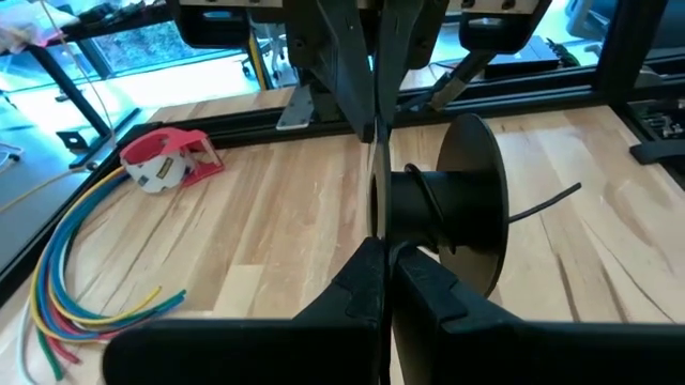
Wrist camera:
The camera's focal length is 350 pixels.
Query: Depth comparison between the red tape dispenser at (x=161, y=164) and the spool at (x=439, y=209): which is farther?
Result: The red tape dispenser.
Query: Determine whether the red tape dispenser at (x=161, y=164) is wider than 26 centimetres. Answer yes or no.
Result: No.
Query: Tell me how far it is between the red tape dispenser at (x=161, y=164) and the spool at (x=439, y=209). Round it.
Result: About 46 centimetres.
